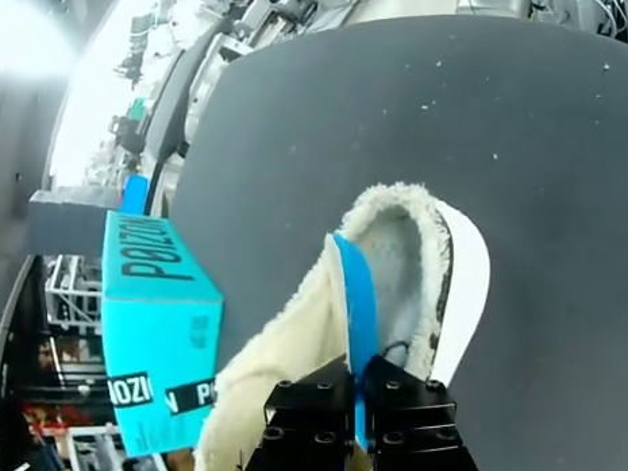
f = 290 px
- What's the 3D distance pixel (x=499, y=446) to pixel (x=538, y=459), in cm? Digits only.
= 2.8
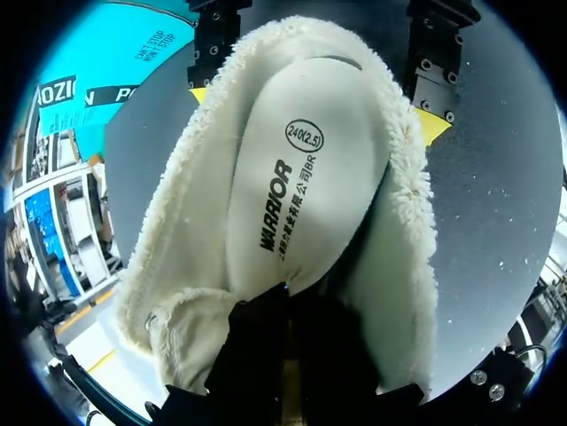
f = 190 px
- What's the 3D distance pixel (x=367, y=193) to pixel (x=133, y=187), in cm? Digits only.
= 26.4
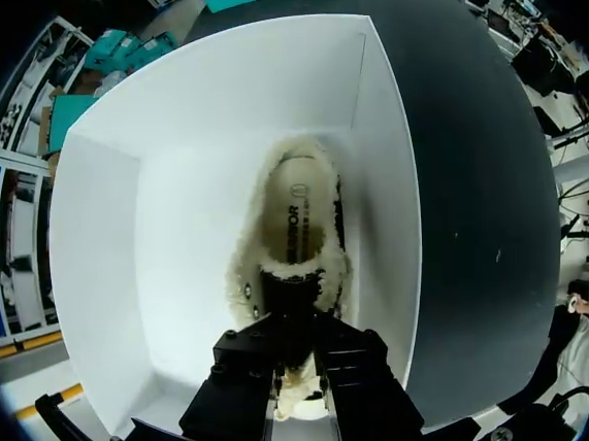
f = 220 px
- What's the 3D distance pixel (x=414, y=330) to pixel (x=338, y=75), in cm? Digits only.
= 15.7
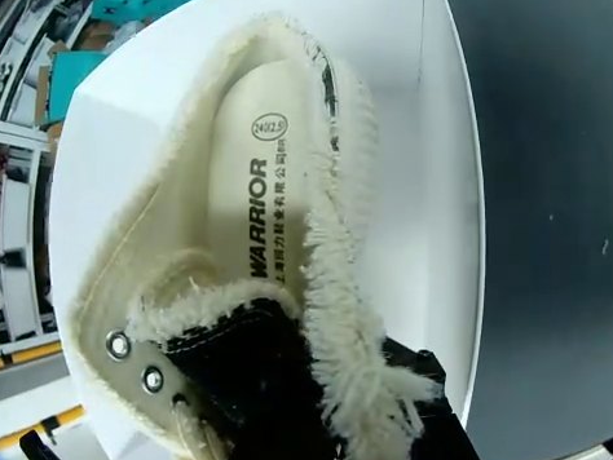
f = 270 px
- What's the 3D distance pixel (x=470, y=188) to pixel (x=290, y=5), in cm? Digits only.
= 13.2
